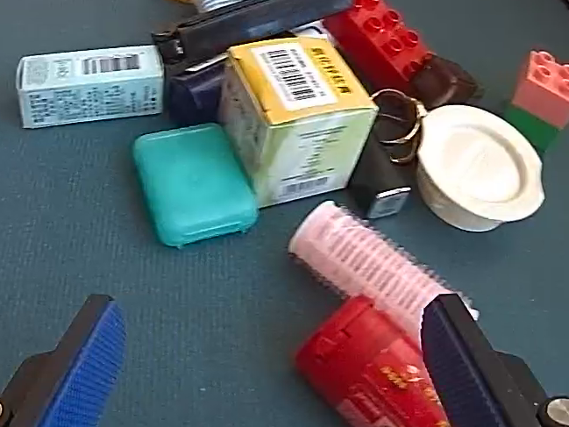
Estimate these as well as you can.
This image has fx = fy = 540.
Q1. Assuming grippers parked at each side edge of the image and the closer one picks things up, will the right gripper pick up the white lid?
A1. Yes.

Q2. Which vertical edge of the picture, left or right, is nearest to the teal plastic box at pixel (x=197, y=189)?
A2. Left.

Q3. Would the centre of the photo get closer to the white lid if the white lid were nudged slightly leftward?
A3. Yes.

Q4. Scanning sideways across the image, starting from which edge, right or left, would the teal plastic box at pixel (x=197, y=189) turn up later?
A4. Right.

